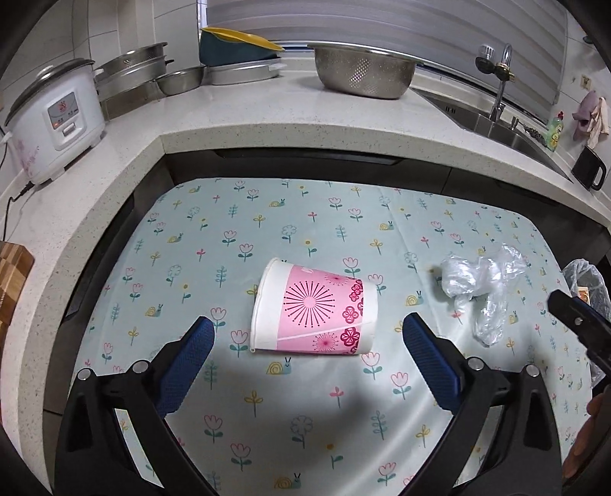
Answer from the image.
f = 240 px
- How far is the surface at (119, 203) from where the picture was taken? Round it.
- approx. 24 centimeters
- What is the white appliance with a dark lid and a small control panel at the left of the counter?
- It looks like an electric rice cooker.
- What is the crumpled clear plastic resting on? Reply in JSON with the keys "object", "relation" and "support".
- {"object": "crumpled clear plastic", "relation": "on", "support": "flowered tablecloth"}
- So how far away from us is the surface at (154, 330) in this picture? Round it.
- approx. 18 centimeters
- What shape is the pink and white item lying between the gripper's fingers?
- It is a slightly tapered cylinder lying on its side.
